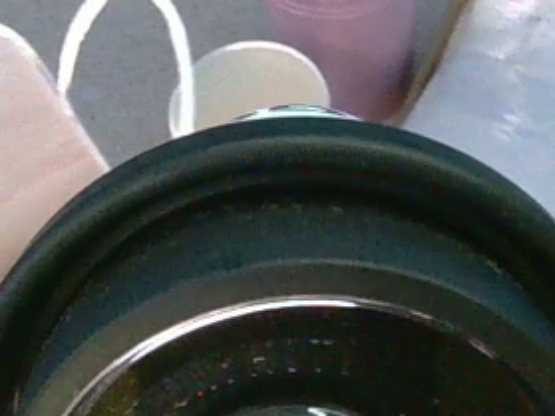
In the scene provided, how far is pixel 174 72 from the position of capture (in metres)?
0.633

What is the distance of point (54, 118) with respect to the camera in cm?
40.1

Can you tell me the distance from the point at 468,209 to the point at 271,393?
0.099ft

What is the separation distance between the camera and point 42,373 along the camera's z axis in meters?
0.081

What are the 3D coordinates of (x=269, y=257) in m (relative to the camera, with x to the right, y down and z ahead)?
(-0.001, 0.005, 0.076)

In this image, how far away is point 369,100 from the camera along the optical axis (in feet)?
1.827

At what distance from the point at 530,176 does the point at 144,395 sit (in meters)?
0.485

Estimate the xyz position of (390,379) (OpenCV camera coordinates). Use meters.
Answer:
(0.012, 0.018, 0.081)

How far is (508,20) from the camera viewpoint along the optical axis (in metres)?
0.576

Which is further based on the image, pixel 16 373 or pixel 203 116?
pixel 203 116

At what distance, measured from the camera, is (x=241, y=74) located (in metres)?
0.449

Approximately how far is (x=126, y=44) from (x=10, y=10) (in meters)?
0.116

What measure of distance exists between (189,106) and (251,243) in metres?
0.364

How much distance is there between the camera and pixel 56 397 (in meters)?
0.079

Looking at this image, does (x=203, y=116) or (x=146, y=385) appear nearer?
(x=146, y=385)

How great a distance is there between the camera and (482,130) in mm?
542

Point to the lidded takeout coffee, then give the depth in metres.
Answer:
(297, 365), 0.080 metres
